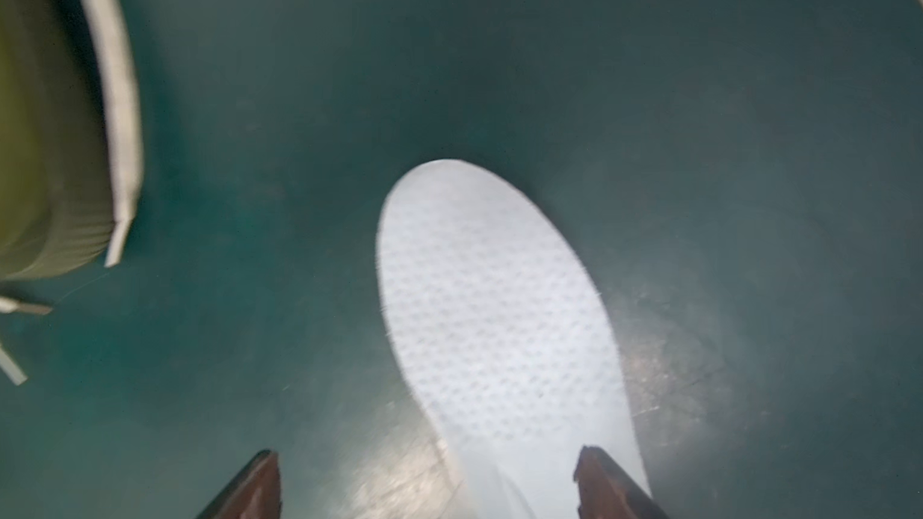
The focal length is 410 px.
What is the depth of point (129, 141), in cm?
18.5
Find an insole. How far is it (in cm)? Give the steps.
Pixel: (491, 307)
Endpoints: (432, 423), (613, 339)
Apparent size = √((613 - 432)² + (423 - 339)²) = 200 px
Real size ≈ 8.3 cm
Depth = focal length · real size / apparent size = 410 · 8.3 / 200 = 17.0 cm
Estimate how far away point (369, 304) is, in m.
0.18
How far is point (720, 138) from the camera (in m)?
0.15
